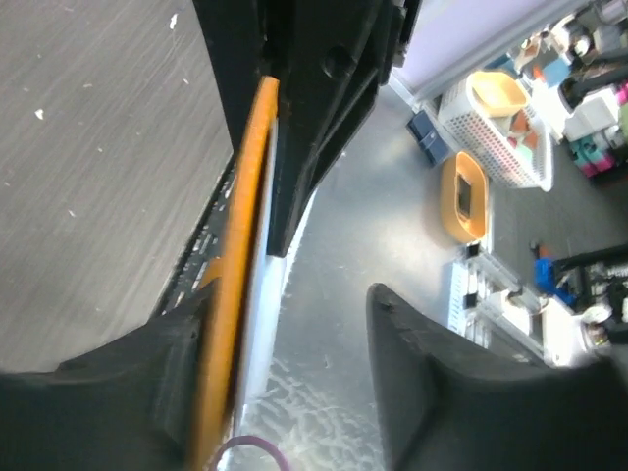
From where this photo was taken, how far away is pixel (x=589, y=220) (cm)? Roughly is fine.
Around 445 cm
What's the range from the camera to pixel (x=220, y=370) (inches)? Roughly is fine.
Around 4 in
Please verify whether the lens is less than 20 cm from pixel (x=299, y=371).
No
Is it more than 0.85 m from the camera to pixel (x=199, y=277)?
No
